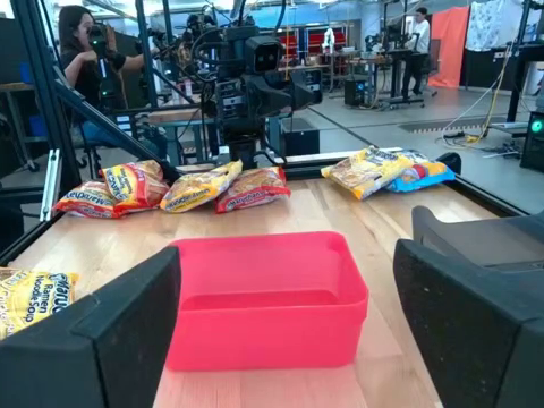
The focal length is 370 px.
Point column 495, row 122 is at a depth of 413 cm.
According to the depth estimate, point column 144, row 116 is 203 cm from the camera.
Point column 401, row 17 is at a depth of 448 cm.
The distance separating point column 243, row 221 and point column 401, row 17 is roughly 476 cm.
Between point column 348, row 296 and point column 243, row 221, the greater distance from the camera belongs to point column 243, row 221.
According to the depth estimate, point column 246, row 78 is 56 cm from the camera.
